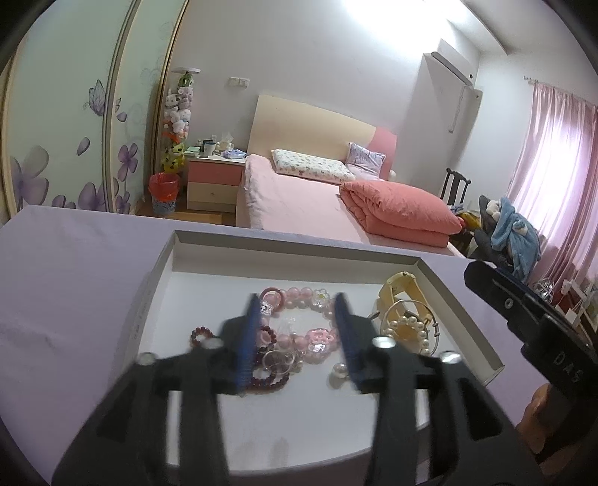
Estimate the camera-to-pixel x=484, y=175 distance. about 2.03 m
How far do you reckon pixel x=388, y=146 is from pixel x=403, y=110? about 0.48 m
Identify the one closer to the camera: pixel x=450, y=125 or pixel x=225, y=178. pixel x=225, y=178
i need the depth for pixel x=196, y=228 about 0.29 m
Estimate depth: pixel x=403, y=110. about 2.00 m
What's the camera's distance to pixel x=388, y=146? about 2.14 m
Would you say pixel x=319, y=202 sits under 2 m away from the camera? yes
